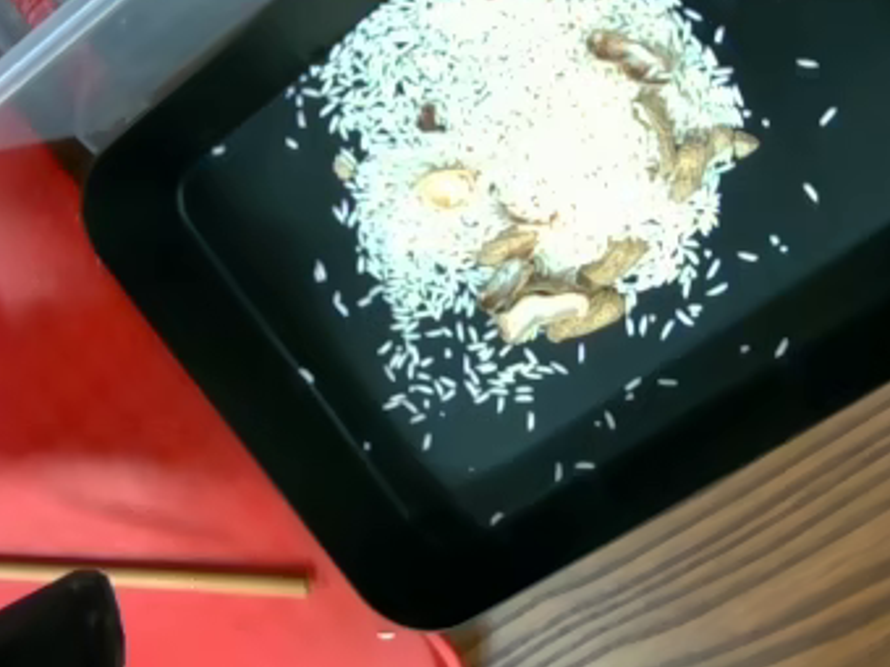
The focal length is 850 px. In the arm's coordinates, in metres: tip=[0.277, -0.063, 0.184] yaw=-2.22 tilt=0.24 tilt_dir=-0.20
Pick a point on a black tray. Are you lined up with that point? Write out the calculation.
Black tray: pixel (448, 524)
Going straight down, the gripper lands at: (589, 292)
Error right in the image: about -0.049 m
Error up in the image: about -0.089 m
Image right, in the arm's axes = (cos(yaw), sin(yaw)) = (cos(-2.22), sin(-2.22)) = (-0.605, -0.797)
Image up, in the arm's axes = (-sin(yaw), cos(yaw)) = (0.797, -0.605)
Move = error right * image right + error up * image up = -0.049 * (-0.605, -0.797) + (-0.089) * (0.797, -0.605) = (-0.041, 0.093) m
Target = tip + move = (0.277, -0.063) + (-0.041, 0.093) = (0.236, 0.030) m
Length of the move = sqrt((-0.041)^2 + 0.093^2) = 0.102 m
Lined up (within 0.02 m)? 0.102 >= 0.02, so no
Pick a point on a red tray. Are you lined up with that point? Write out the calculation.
Red tray: pixel (90, 466)
Going straight down, the gripper lands at: (589, 292)
Error right in the image: about -0.190 m
Error up in the image: about -0.077 m
Image right, in the arm's axes = (cos(yaw), sin(yaw)) = (cos(-2.22), sin(-2.22)) = (-0.605, -0.797)
Image up, in the arm's axes = (-sin(yaw), cos(yaw)) = (0.797, -0.605)
Move = error right * image right + error up * image up = -0.190 * (-0.605, -0.797) + (-0.077) * (0.797, -0.605) = (0.054, 0.198) m
Target = tip + move = (0.277, -0.063) + (0.054, 0.198) = (0.331, 0.135) m
Length of the move = sqrt(0.054^2 + 0.198^2) = 0.205 m
Lined up (within 0.02 m)? 0.205 >= 0.02, so no
